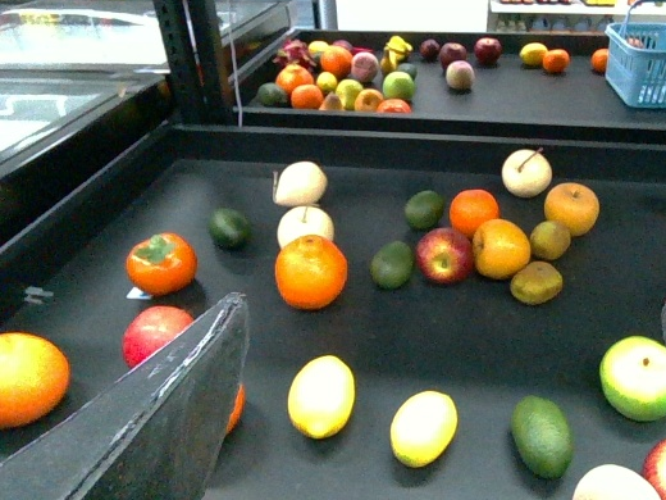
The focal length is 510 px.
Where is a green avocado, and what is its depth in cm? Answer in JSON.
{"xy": [542, 435], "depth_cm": 48.6}
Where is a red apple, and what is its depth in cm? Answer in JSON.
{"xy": [443, 254], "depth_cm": 70.5}
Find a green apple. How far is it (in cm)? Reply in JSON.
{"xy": [638, 377], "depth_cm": 52.9}
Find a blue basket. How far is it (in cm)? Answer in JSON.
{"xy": [655, 62], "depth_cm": 123.0}
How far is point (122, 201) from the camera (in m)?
0.91
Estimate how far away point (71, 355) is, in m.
0.62
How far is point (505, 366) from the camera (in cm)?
60.6
